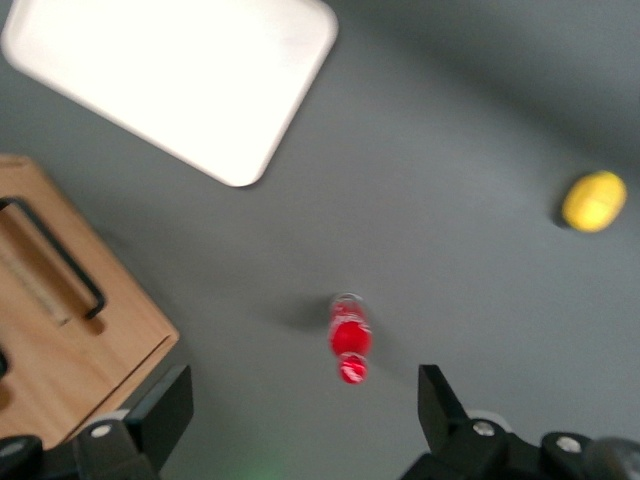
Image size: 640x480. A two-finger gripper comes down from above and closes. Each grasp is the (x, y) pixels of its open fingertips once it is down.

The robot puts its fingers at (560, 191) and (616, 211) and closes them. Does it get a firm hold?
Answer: Yes

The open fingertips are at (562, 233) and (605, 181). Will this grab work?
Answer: No

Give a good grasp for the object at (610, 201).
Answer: [[574, 230], [600, 169]]

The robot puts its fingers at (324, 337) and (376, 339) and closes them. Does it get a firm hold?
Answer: No

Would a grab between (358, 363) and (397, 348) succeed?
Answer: No

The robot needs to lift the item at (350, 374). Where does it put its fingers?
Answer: [[325, 361], [376, 358]]

